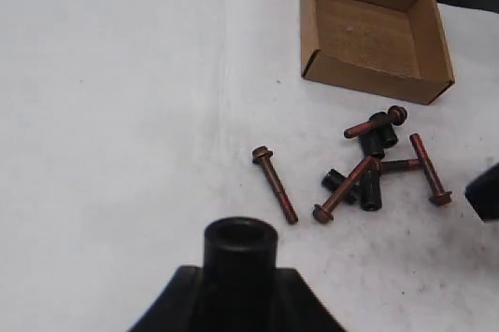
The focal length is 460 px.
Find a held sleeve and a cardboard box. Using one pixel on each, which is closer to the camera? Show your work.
Held sleeve: pixel (241, 252), depth ≈ 10.3 cm
Cardboard box: pixel (373, 76), depth ≈ 46.8 cm
Depths: 10.3 < 46.8
Answer: held sleeve
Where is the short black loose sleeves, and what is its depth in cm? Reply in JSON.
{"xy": [372, 188], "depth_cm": 41.3}
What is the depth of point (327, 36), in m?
0.521
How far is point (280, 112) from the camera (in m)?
0.453
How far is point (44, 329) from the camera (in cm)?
30.9
